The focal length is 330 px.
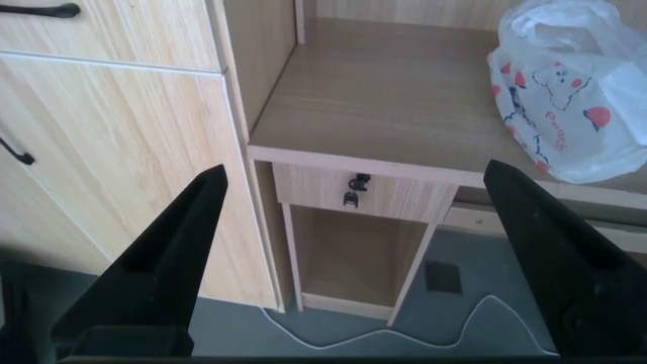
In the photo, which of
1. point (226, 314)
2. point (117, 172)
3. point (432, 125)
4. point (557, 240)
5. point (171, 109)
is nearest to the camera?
point (557, 240)

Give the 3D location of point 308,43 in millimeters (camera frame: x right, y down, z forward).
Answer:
(-29, -298, 670)

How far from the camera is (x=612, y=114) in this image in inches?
14.66

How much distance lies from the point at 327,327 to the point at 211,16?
33.80 inches

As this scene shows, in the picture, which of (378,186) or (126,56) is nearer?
(126,56)

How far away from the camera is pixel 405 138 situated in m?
0.49

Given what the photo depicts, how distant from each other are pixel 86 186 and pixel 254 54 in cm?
42.0

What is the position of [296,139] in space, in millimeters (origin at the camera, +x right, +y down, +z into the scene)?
(-39, -77, 489)

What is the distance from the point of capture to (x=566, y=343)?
8.6cm

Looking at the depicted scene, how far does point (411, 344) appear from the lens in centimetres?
94.8

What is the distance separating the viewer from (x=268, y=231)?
663 millimetres

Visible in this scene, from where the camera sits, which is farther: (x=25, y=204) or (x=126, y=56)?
(x=25, y=204)

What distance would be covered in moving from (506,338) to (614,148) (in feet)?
2.55

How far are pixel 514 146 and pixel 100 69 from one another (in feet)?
1.88

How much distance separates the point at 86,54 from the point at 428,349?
1009mm

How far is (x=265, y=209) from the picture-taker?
0.61 m

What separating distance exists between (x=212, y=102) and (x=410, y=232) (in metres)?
0.53

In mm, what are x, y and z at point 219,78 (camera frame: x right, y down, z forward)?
(-126, -138, 403)

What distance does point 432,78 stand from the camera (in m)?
0.60

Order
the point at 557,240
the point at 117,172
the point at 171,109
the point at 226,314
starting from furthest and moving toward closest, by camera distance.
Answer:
the point at 226,314, the point at 117,172, the point at 171,109, the point at 557,240

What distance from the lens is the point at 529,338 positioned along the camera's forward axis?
960 millimetres

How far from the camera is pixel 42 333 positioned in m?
0.95

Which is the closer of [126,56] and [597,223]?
[126,56]
